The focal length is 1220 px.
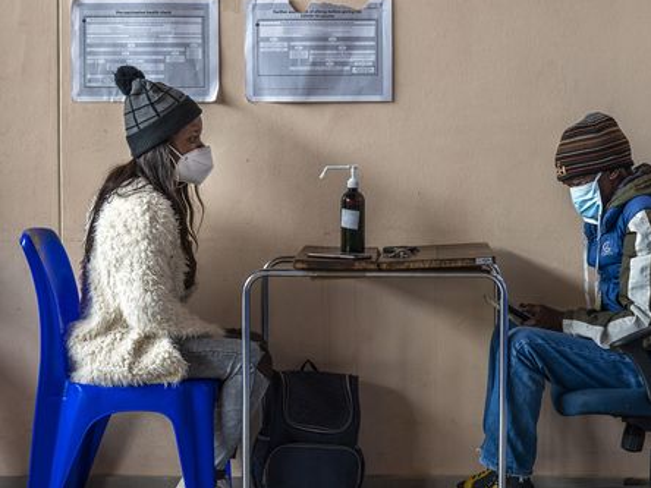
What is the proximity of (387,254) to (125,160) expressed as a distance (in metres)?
0.81

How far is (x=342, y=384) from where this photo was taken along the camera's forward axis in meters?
3.25

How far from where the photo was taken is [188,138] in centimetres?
309

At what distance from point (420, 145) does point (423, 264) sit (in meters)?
0.59

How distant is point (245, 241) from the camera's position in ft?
11.1

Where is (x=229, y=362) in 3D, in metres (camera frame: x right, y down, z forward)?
(-0.24, 0.29, 2.99)

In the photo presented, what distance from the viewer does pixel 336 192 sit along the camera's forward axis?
11.1 feet

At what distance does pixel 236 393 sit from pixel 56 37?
1124mm

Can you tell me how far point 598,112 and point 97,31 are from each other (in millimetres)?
1379

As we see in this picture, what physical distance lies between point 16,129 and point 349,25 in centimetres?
96

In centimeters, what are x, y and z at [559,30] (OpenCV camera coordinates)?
(63, -58, 334)

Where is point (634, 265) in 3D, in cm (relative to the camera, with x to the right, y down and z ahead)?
(74, 5, 295)

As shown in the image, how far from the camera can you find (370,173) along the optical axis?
11.1ft

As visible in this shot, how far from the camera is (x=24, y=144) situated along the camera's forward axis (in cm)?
335

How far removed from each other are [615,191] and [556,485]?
874mm

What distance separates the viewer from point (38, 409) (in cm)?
302

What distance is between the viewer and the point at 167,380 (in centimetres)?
289

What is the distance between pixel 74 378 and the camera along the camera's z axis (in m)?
2.96
